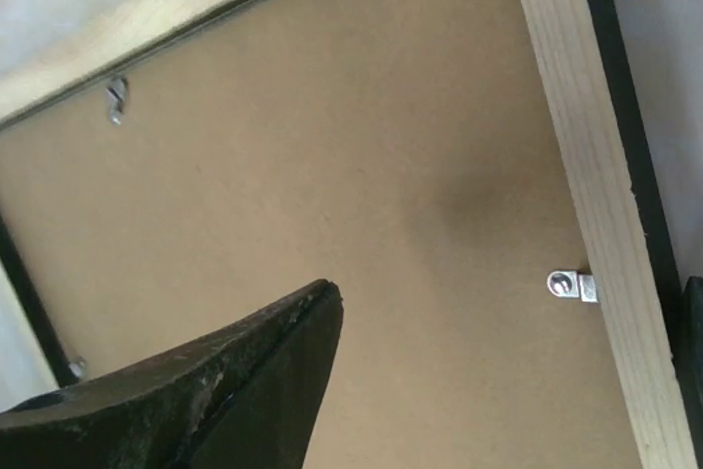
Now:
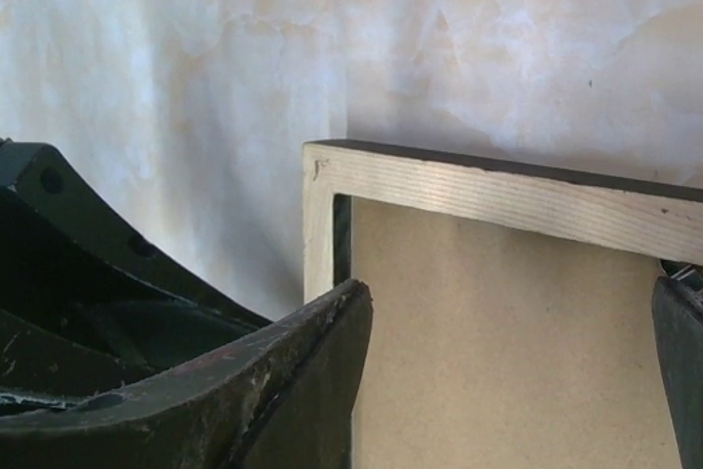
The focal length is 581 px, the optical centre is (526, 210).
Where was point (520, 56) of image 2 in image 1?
[10, 34]
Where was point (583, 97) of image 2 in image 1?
[39, 40]
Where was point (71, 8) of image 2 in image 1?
out of view
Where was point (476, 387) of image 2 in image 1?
[79, 256]
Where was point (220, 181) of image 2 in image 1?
out of view
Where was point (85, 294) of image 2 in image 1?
out of view
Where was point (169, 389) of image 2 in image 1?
on the gripper
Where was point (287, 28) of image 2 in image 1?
out of view
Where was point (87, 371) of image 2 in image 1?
out of view
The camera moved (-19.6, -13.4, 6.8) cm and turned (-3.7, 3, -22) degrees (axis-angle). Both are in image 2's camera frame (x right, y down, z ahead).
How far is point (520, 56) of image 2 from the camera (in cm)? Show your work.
In image 1: (10, 34)
Lens distortion: too large to triangulate
Depth ≈ 17.2 cm
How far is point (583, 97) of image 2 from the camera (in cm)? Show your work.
In image 1: (39, 40)
Lens distortion: too large to triangulate
Depth ≈ 16.5 cm
